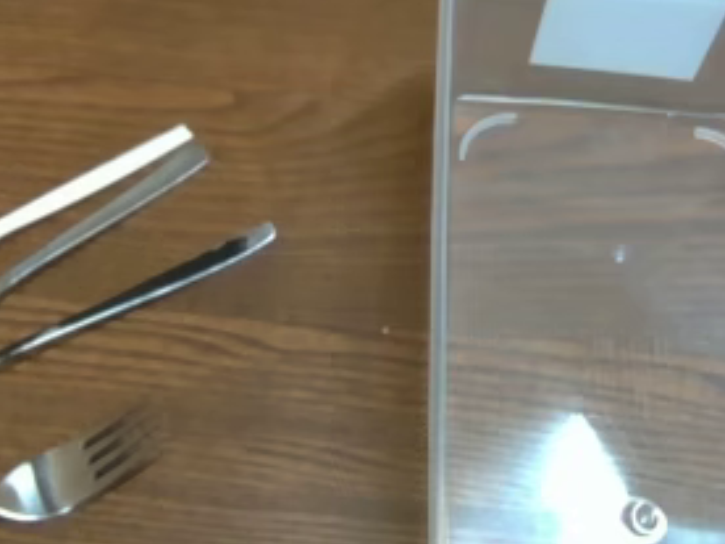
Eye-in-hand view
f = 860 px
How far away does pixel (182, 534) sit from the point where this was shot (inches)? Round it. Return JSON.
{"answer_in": 12}
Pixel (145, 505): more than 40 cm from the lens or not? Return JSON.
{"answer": false}
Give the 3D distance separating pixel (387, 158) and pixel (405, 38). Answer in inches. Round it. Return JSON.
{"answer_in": 3}
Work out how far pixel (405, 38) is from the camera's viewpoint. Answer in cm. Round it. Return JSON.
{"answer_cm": 44}
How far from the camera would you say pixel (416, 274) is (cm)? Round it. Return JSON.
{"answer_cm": 37}
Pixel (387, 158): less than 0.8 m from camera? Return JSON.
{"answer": true}
